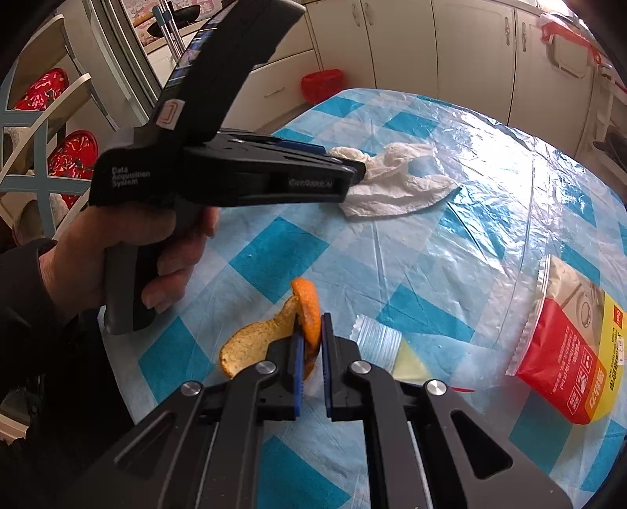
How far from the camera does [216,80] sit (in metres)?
0.066

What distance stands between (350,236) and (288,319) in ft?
0.258

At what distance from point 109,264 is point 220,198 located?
7.9cm

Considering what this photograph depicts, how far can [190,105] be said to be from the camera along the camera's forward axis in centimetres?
6.6

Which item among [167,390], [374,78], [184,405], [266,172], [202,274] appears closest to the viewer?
[184,405]

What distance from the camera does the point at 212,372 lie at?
13.1 cm

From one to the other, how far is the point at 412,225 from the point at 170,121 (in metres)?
0.158

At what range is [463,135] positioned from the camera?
21.1 centimetres

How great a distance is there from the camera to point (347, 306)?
140mm

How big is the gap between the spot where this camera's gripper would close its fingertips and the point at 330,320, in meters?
0.020

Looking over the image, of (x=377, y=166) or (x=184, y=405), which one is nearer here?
(x=184, y=405)

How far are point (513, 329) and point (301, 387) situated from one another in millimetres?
128

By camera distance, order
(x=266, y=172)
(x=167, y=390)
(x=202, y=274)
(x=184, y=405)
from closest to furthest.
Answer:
1. (x=184, y=405)
2. (x=266, y=172)
3. (x=167, y=390)
4. (x=202, y=274)

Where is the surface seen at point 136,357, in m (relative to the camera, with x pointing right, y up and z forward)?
(-0.143, -0.076, 0.145)

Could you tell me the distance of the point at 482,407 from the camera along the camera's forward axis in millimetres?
86

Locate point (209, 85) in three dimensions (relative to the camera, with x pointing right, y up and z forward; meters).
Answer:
(-0.039, 0.066, 0.066)

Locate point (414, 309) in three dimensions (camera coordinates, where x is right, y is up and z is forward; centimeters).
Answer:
(5.8, -2.7, 12.9)

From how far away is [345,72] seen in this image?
108.4 cm

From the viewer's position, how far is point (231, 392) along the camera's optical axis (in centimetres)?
6.4

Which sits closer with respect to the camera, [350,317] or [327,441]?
[327,441]

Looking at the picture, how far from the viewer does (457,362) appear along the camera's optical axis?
0.344 feet

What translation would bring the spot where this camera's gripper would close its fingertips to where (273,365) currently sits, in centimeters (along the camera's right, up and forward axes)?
(-1.5, 0.0, -5.0)

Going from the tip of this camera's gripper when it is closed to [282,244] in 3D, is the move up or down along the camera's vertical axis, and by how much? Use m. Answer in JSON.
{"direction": "up", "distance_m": 0.050}

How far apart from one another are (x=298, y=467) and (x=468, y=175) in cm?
25.2

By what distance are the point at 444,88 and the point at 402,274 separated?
1206mm

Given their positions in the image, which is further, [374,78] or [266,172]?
[374,78]

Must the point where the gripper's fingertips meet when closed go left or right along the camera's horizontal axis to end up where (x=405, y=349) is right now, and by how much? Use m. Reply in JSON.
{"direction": "right", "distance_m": 0.048}
